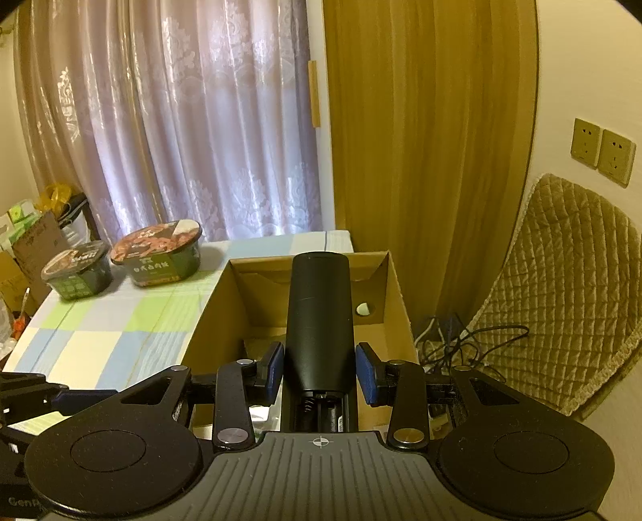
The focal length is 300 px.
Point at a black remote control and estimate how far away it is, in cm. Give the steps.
Location: (321, 313)
Edges: (285, 342), (354, 342)
Span in pixels = 354 - 285 = 69 px
True span ~ 3.0 cm
Distance from the camera = focal length * true span / span in pixels = 300 * 3.0 / 69 = 13.0 cm
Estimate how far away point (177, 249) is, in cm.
50.5
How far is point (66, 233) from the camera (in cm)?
110.4
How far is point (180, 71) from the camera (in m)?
1.030
